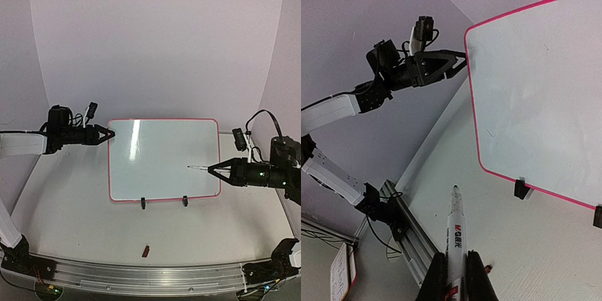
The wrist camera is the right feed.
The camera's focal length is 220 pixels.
### Kindly provide the distance between the white sheet at x=342, y=276 and the marker at x=456, y=241. Use a full sentence.
A straight line from the white sheet at x=342, y=276 to the marker at x=456, y=241 would be 90.0 cm long.

### The marker at x=456, y=241 is how far from the camera? Use a full sentence.
Measured from the camera, the marker at x=456, y=241 is 9.3 cm away.

### Can you tell how far the surface at x=411, y=236 is from the camera? Use a full sentence.
Seen from the camera, the surface at x=411, y=236 lies at a depth of 57.7 cm.

### What distance is the white sheet at x=342, y=276 from the camera at? Use a full sentence.
Relative to the camera, the white sheet at x=342, y=276 sits at a depth of 70.8 cm.

### Tell me the distance from the viewpoint to the surface at x=562, y=52. Use a full sentence.
The surface at x=562, y=52 sits 23.5 cm from the camera.

### Can you tell how far the surface at x=398, y=180 is from the camera? Use a full sentence.
The image puts the surface at x=398, y=180 at a depth of 85.9 cm.

